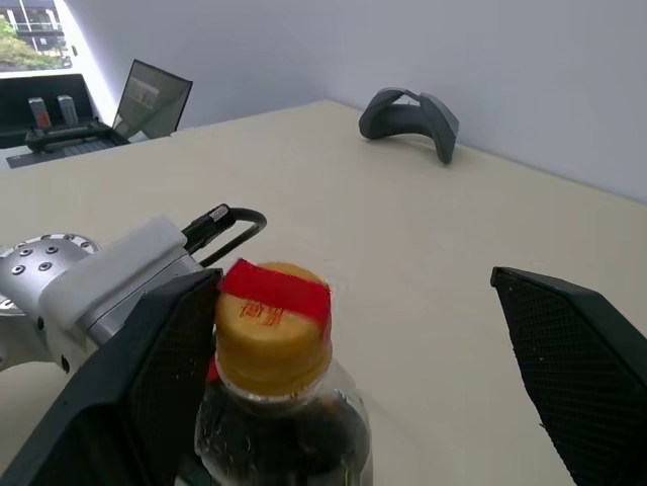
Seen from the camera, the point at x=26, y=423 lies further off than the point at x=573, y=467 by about 188 millimeters.
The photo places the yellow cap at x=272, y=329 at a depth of 87 millimeters.
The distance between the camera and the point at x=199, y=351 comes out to 84 millimeters.
